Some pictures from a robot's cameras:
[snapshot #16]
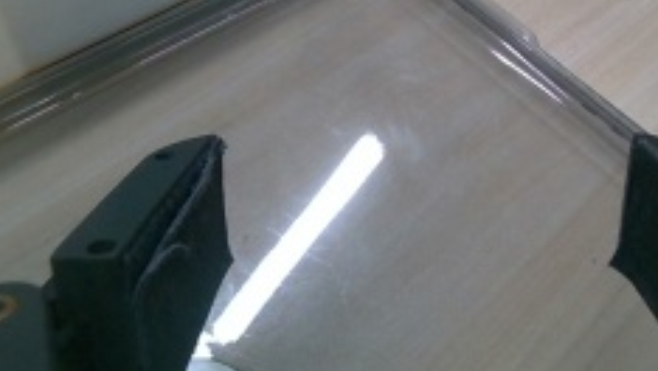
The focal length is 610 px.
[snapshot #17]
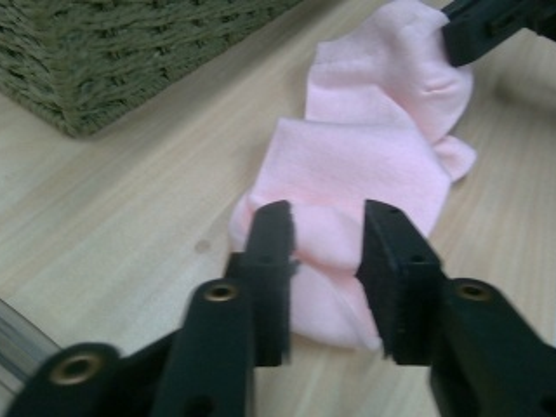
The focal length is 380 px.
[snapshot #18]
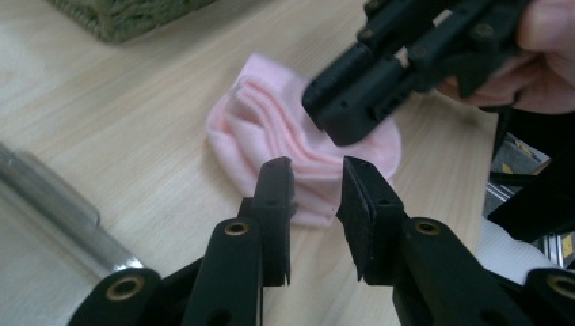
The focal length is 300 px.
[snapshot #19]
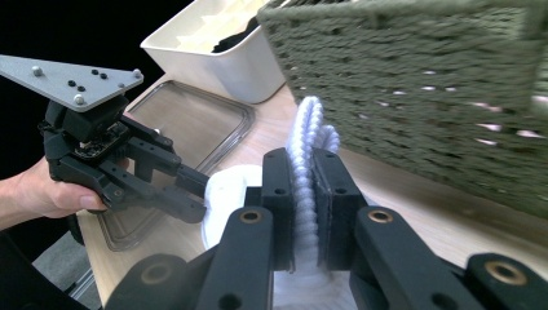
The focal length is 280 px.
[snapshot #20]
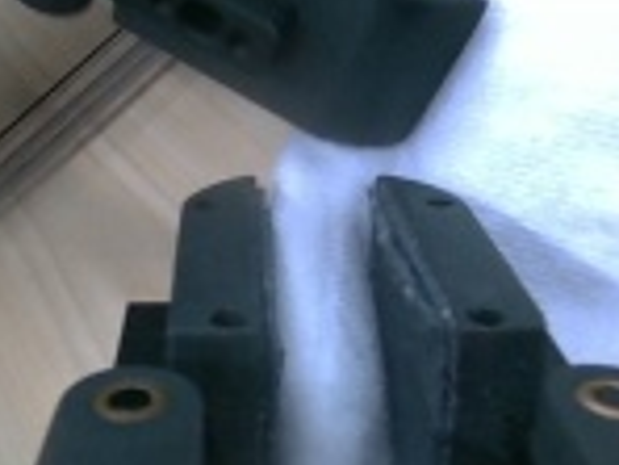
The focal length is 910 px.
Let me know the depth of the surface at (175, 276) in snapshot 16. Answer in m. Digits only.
0.080

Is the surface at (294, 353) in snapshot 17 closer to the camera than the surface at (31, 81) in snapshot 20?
Yes

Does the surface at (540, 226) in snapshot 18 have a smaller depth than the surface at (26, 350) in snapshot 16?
No

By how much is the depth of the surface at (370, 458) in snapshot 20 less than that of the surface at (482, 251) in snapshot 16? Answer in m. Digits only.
0.080

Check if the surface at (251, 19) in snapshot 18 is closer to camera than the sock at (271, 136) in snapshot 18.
No

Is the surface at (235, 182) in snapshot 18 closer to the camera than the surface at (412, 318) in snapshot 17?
No

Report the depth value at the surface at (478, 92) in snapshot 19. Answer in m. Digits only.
0.119

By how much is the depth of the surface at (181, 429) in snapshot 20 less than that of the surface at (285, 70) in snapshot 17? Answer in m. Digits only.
0.175

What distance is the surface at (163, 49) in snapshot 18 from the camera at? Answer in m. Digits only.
0.170

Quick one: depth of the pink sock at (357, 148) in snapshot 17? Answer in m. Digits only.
0.162

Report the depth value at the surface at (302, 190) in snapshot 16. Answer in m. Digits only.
0.167

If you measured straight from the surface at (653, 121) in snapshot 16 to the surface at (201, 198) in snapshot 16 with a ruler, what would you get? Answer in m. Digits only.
0.166

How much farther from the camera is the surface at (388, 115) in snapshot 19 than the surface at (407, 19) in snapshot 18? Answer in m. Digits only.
0.026

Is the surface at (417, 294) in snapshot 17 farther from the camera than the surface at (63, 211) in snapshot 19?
No

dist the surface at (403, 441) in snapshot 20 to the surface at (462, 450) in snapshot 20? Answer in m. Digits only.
0.008

